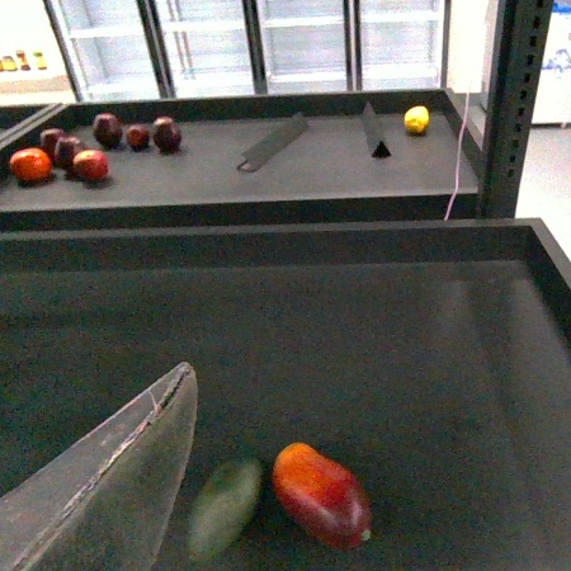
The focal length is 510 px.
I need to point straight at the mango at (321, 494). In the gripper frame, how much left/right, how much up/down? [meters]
You'd move 0.046 meters to the left and 0.337 meters down.
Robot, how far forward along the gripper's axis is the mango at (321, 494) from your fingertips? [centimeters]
Estimated 22.1 centimeters.
